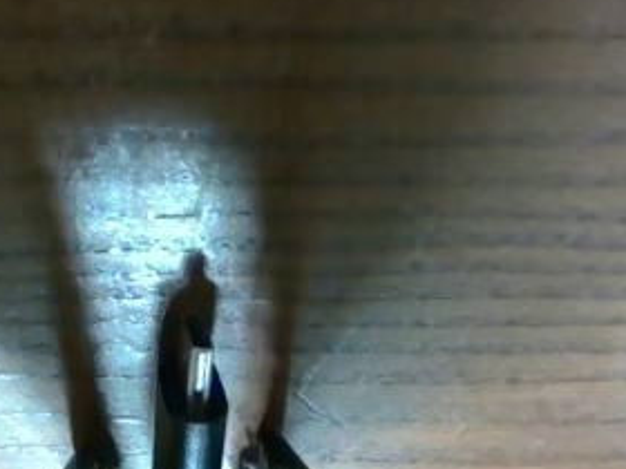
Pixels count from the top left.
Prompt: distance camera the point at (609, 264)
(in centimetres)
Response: 9 centimetres

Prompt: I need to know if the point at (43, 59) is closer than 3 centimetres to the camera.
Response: Nope

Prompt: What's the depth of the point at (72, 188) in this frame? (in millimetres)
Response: 64 millimetres

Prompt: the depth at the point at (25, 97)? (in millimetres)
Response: 58 millimetres

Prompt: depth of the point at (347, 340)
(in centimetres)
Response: 9 centimetres

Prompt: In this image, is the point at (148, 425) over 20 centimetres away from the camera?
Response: Nope

